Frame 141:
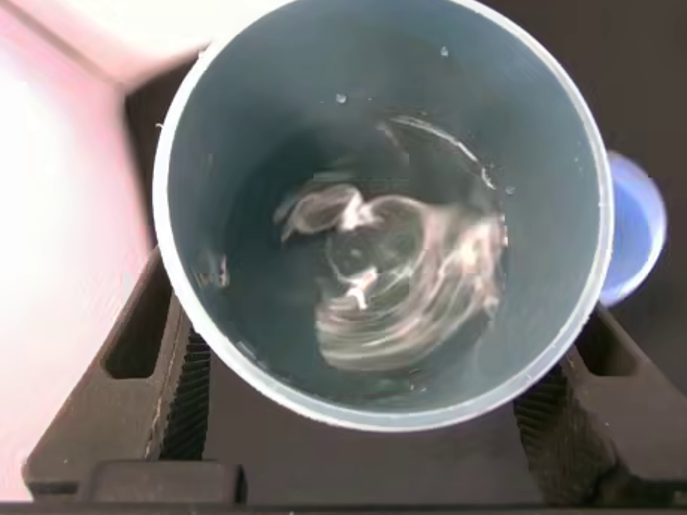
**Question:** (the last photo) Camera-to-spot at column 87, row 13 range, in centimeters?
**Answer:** Estimated at 40.4 centimetres.

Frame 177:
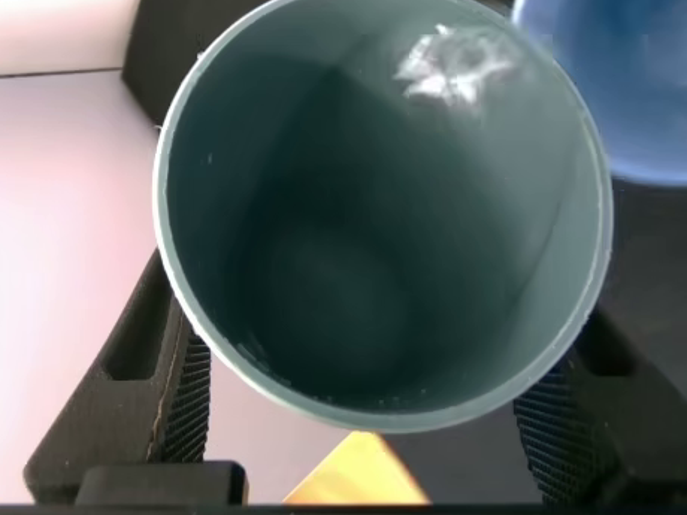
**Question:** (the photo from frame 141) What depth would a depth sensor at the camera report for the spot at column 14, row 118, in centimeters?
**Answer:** 34.3 centimetres or so.

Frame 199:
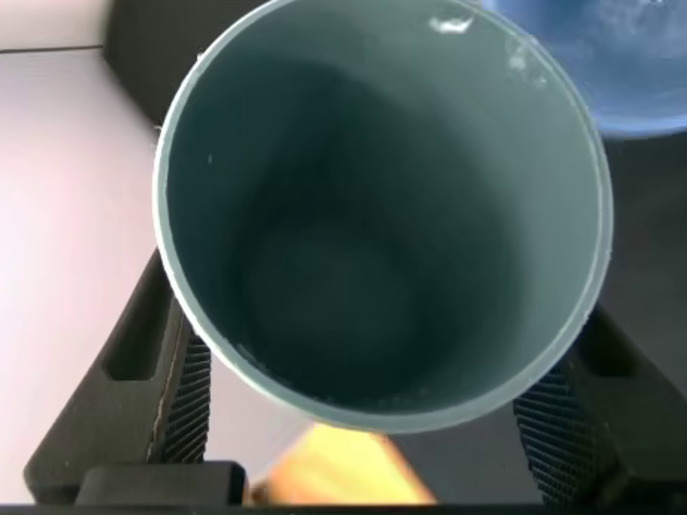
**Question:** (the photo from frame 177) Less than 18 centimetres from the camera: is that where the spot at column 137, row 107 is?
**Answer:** No.

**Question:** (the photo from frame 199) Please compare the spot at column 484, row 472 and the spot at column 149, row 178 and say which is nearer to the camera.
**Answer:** The spot at column 484, row 472 is closer to the camera.

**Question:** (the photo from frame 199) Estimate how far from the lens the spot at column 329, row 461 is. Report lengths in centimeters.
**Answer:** I'd say 40.8 centimetres.

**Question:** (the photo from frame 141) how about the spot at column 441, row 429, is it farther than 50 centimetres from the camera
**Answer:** No.

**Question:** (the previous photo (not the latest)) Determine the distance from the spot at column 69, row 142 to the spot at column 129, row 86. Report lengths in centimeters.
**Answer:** About 8.7 centimetres apart.

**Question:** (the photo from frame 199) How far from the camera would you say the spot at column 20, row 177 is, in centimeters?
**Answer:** It's about 33.3 centimetres away.

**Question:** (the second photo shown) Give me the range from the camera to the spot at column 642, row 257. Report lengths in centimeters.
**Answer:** 23.0 centimetres.

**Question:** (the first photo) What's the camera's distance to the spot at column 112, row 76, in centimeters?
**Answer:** I'd estimate 47.2 centimetres.

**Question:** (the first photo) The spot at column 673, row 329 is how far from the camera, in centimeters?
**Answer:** 32.2 centimetres.

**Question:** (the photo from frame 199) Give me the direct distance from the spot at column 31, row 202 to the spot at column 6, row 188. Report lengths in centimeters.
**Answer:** 1.9 centimetres or so.

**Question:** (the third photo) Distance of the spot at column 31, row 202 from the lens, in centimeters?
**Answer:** Roughly 33.0 centimetres.

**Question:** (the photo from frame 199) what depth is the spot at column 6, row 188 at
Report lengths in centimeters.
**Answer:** 32.4 centimetres from the camera.

